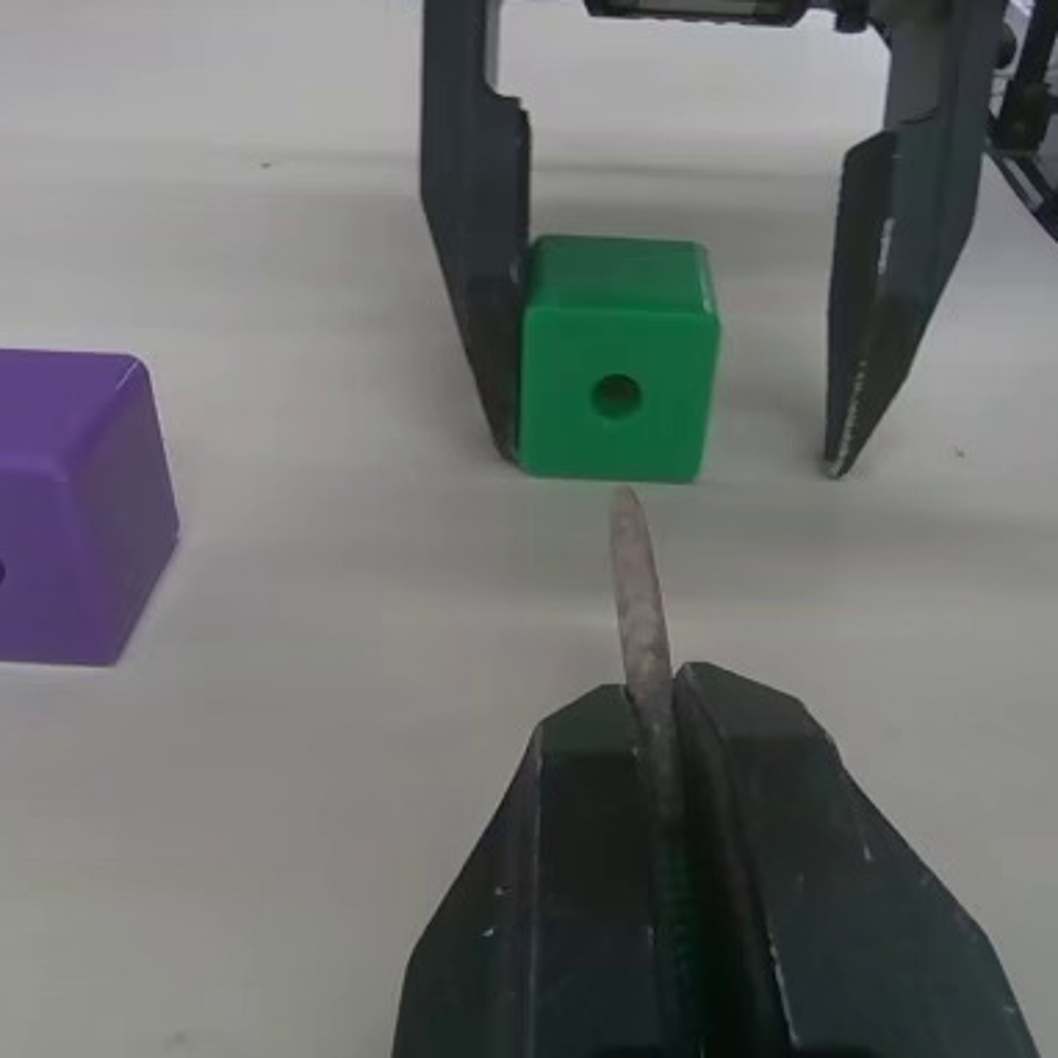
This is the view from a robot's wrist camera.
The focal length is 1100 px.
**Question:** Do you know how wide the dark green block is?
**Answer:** 0.029 m

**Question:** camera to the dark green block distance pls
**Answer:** 0.161 m

